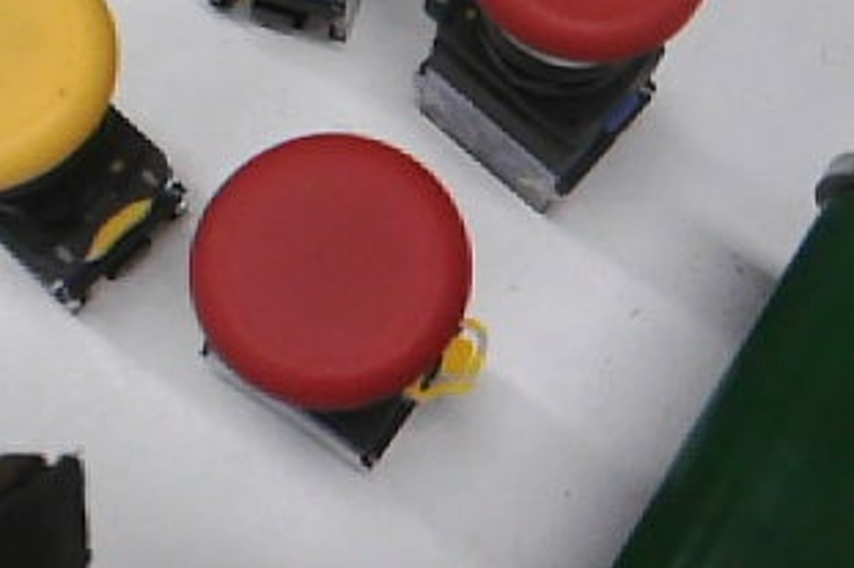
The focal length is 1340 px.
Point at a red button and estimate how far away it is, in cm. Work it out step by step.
Position in the image: (330, 264)
Opposite edges: (234, 174), (430, 370)
Apparent span = sqrt((430 - 234)^2 + (370 - 174)^2) = 277 px
Physical span ≈ 3.8 cm
Distance = focal length * physical span / apparent span = 1340 * 3.8 / 277 = 18.4 cm
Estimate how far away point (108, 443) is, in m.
0.24
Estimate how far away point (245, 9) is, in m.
0.27
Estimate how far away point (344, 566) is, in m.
0.24
